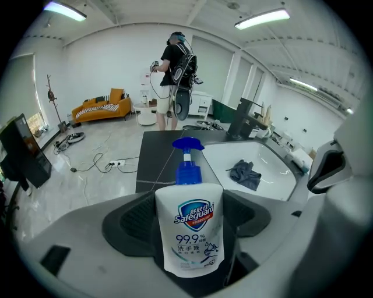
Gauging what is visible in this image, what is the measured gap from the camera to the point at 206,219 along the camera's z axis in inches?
2.65

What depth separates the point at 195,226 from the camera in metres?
0.06

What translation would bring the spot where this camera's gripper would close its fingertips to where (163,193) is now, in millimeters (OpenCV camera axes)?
(-30, -13, -38)

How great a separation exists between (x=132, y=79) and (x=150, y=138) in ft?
9.27

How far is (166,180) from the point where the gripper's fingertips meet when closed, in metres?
0.09

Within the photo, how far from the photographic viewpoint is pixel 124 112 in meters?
1.91

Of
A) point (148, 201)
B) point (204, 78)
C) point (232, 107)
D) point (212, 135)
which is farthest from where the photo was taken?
point (232, 107)

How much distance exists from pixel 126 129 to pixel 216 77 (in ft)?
10.45

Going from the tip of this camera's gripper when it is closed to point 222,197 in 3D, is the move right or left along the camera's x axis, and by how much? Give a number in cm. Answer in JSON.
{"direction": "right", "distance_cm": 2.6}

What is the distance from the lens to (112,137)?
1400mm

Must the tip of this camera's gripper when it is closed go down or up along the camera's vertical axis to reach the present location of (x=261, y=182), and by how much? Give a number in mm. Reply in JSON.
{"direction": "down", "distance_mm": 120}

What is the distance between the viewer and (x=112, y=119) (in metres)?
1.95

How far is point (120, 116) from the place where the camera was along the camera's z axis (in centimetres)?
184.2

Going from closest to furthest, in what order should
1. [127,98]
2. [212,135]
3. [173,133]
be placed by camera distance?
[173,133] → [212,135] → [127,98]

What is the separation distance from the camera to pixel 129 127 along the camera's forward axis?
1.77 metres

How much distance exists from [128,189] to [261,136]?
126.2 cm

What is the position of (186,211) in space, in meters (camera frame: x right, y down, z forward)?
(-0.002, 0.054, 0.065)

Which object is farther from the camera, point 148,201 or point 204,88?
point 204,88

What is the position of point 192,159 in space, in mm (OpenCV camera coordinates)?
(11, 30, 245)

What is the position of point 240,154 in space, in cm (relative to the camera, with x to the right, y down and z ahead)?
(27.3, 3.2, 42.0)

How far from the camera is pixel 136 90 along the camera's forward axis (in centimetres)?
205.2

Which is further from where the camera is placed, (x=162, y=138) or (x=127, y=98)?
(x=127, y=98)

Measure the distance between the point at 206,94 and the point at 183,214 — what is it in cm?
295.4

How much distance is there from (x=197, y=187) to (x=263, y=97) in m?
5.21

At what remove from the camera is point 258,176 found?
377 millimetres

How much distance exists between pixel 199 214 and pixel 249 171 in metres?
0.45

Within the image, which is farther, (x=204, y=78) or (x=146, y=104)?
(x=204, y=78)
